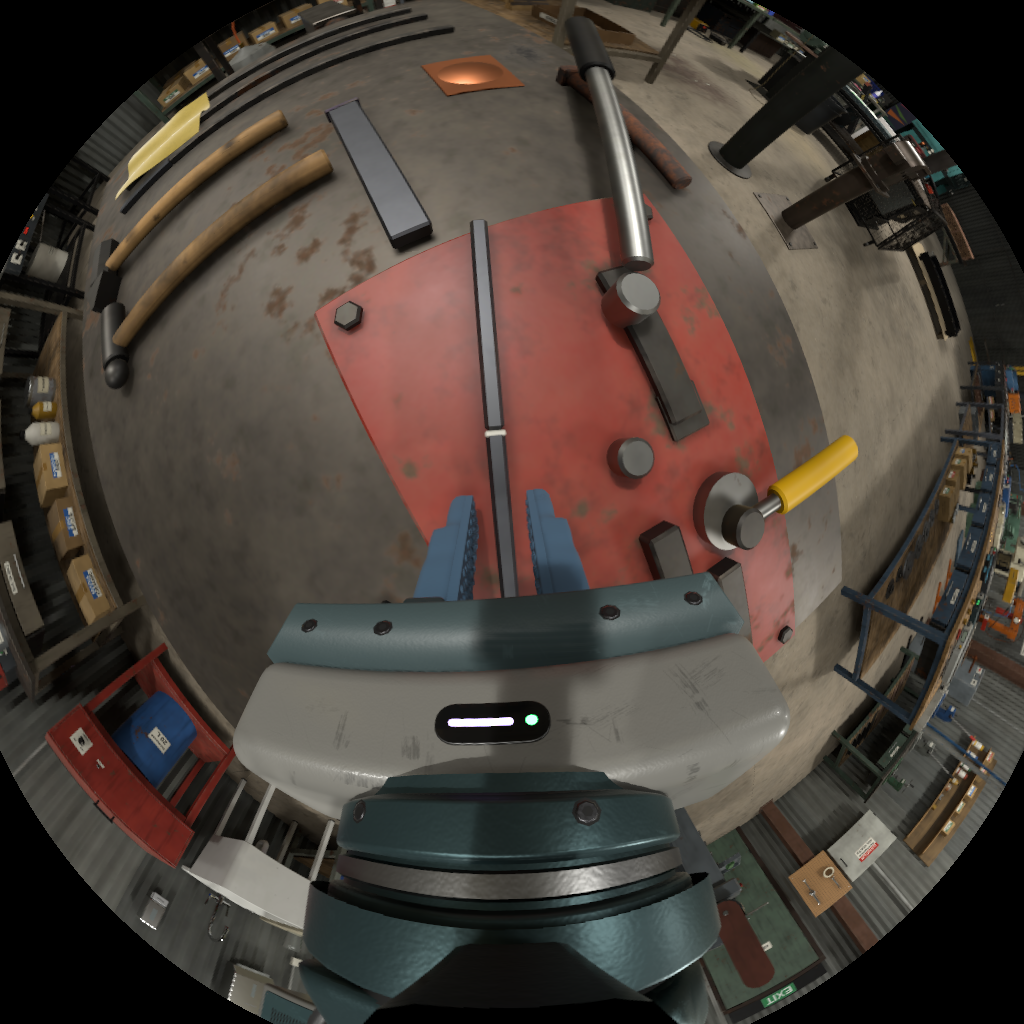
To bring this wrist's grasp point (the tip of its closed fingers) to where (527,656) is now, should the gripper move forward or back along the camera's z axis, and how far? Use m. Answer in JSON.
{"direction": "back", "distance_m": 0.102}

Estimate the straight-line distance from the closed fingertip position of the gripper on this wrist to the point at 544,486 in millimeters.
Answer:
33

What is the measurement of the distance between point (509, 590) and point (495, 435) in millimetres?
83

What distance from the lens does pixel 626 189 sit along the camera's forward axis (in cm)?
11.9

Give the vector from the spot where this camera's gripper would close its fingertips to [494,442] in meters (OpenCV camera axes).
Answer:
(-0.004, -0.034, 0.004)

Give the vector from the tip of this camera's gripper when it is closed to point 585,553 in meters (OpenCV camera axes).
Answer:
(0.048, 0.025, 0.030)

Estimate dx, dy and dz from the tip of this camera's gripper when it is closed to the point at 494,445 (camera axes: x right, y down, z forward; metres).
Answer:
(-0.004, -0.033, 0.004)

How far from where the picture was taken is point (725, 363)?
18.1 centimetres

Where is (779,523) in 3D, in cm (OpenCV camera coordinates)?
(20.7, 0.9, 20.6)

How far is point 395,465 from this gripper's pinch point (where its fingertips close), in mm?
63

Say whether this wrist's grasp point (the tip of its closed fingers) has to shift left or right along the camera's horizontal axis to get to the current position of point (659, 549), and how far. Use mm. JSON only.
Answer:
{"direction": "right", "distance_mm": 88}

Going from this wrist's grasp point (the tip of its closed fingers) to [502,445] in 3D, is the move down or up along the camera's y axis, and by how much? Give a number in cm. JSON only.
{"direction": "up", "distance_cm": 3.3}

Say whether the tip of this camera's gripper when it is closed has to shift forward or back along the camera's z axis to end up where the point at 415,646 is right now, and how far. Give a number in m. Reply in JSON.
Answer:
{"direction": "back", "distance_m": 0.099}

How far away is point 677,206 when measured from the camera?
0.597 feet

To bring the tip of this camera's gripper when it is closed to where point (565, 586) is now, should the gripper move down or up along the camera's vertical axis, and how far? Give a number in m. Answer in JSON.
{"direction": "down", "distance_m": 0.022}

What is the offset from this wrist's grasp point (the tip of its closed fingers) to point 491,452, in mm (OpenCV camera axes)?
(-5, -29, 4)

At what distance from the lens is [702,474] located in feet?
0.631

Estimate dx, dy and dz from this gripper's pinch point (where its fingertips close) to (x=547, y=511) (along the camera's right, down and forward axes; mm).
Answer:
(20, 0, -25)
